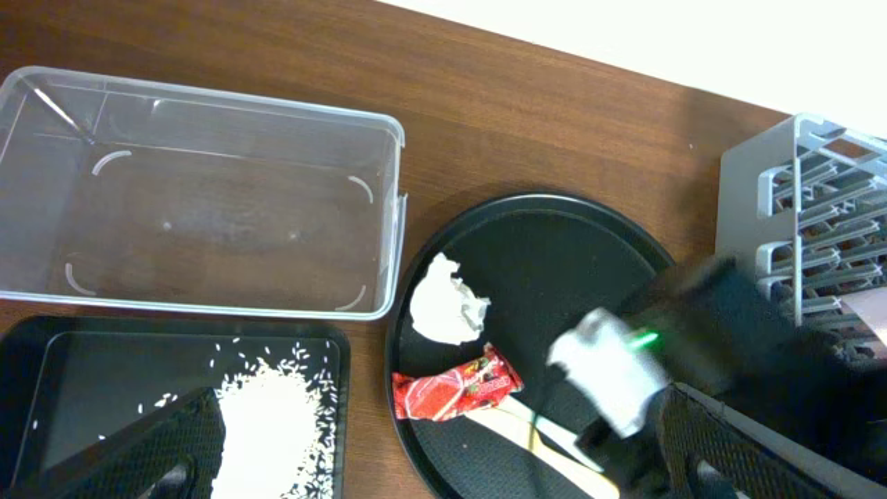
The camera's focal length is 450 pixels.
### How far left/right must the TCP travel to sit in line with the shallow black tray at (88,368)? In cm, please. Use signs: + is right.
-31.4

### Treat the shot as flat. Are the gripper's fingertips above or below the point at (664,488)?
above

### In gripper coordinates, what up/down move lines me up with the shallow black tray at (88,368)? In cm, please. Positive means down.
19.1

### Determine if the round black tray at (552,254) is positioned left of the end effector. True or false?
false

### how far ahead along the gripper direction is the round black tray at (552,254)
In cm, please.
38.9

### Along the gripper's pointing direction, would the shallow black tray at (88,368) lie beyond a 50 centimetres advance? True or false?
false

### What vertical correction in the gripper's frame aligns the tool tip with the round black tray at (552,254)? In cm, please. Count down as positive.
15.8

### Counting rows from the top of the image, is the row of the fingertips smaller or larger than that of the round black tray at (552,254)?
larger

